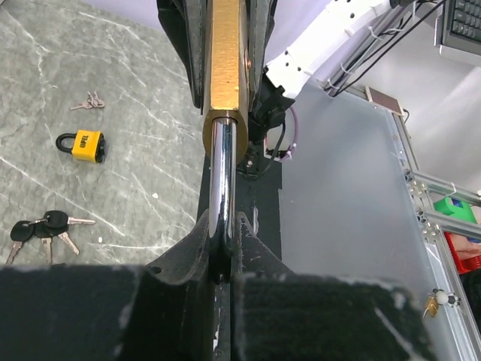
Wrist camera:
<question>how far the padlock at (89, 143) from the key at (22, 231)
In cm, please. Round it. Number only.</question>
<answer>15</answer>
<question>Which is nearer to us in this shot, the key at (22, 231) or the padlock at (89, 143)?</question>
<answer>key</answer>
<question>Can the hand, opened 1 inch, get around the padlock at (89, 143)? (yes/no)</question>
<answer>no</answer>
